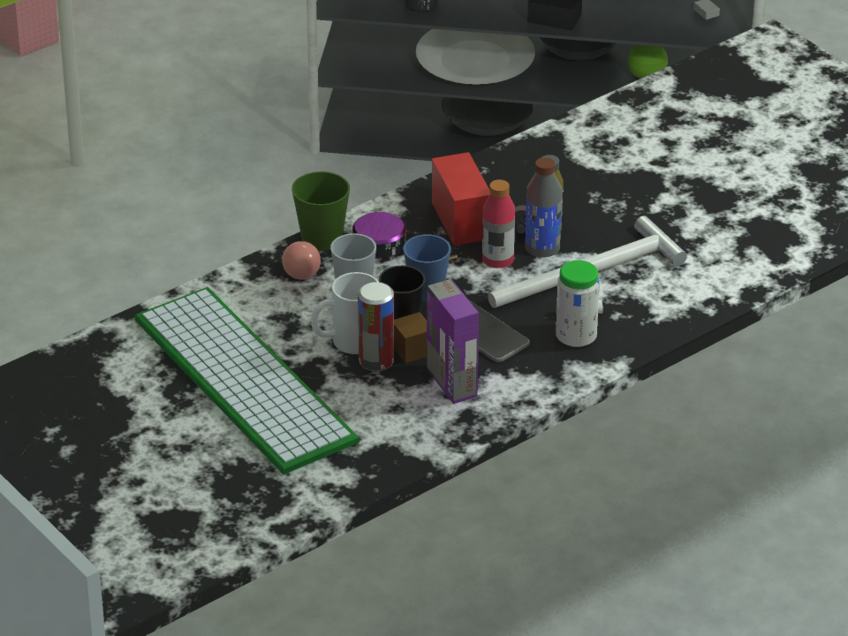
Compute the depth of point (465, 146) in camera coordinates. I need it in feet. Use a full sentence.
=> Point (465, 146) appears at a camera distance of 20.2 ft.
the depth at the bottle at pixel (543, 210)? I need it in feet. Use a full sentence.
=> The range from the camera to the bottle at pixel (543, 210) is 15.5 ft.
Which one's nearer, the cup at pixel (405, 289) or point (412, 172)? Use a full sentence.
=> In the depth comparison of the cup at pixel (405, 289) and point (412, 172), the closer one is the cup at pixel (405, 289).
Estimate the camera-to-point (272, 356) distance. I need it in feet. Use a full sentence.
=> The distance from the camera to point (272, 356) is 14.9 ft.
